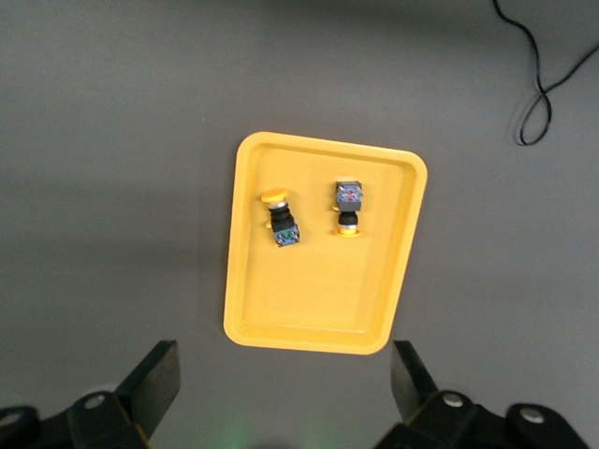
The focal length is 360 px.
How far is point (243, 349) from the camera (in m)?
0.613
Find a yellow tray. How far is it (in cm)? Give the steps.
Location: (318, 309)
Endpoints: (230, 235), (408, 257)
Size in pixels = sqrt((408 - 230)^2 + (257 - 235)^2) = 179 px
True size: about 26.7 cm
Distance = focal length * true size / size in pixels = 360 * 26.7 / 179 = 53.7 cm
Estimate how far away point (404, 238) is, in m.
0.536
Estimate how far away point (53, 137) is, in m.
0.494
